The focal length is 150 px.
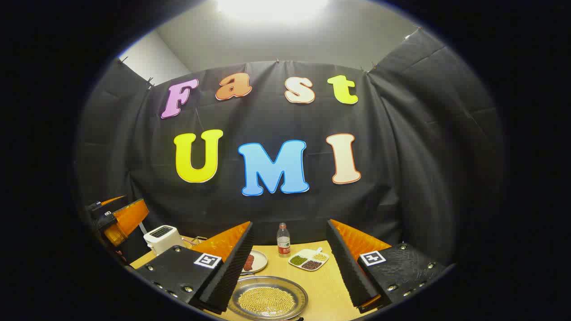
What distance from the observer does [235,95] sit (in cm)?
73.4

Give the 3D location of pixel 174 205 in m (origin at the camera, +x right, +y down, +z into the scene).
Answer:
(-0.639, 0.286, 0.607)

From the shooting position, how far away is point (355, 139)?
74.3cm

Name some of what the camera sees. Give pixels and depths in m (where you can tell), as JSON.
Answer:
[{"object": "shallow metal pot", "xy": [268, 298]}, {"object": "wooden table", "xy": [327, 286]}, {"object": "white toaster", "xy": [162, 237]}, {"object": "bottle", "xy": [283, 241], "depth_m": 0.552}]

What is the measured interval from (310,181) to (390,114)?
0.713m

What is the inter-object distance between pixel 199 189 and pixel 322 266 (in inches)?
29.07

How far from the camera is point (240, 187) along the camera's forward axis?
2.288 ft

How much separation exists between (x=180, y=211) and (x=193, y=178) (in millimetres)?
255

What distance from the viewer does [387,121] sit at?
72.1 cm

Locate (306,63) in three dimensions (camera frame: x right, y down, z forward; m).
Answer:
(0.143, -0.778, 0.797)

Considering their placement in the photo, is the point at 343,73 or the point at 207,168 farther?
the point at 343,73

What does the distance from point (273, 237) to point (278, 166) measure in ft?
1.459

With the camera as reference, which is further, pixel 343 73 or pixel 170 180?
pixel 343 73

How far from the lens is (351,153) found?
0.732 meters

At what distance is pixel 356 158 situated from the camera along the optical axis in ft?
2.399

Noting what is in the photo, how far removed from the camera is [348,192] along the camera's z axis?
713mm

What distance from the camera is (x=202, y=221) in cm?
64.5
